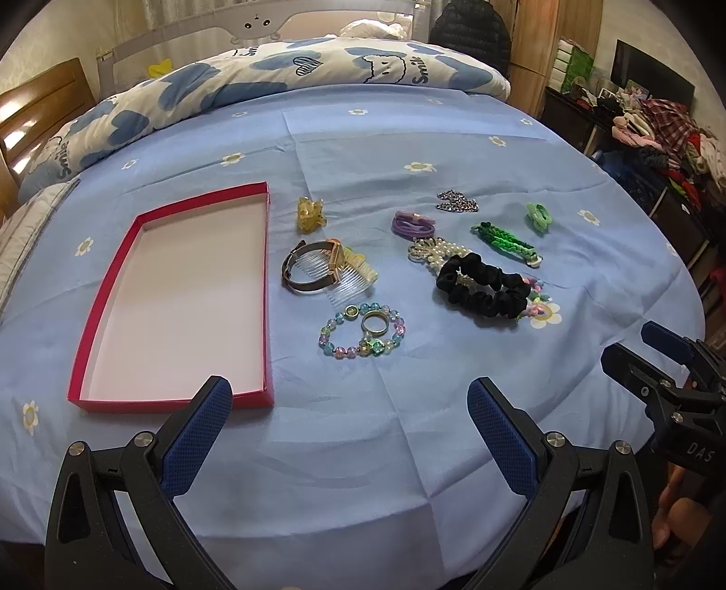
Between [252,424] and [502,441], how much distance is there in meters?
0.166

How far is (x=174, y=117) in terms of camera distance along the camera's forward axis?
59.6cm

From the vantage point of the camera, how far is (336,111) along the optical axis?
1.932 ft

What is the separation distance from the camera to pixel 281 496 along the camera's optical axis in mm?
146

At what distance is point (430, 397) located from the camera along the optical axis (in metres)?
0.197

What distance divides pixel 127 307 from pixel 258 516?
0.259 m

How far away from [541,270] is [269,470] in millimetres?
342

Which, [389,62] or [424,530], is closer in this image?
[424,530]

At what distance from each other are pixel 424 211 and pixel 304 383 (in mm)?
261

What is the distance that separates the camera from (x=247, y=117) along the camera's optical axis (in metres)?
0.581

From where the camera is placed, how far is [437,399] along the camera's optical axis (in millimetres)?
195

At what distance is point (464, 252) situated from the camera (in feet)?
0.945

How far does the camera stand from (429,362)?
0.217 m

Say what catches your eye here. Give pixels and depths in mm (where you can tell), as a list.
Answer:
- pastel bead bracelet (360, 329)
- black scrunchie (482, 286): 255 mm
- green tie (538, 217)
- watch (307, 267): 281 mm
- yellow clip (310, 215): 308 mm
- green braid (504, 238): 313 mm

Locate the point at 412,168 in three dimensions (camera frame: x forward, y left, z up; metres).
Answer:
(0.420, -0.082, 0.205)

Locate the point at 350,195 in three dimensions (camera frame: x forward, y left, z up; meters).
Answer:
(0.361, 0.016, 0.134)

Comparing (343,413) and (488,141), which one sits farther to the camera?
(488,141)

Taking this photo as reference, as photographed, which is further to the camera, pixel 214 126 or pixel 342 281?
pixel 214 126
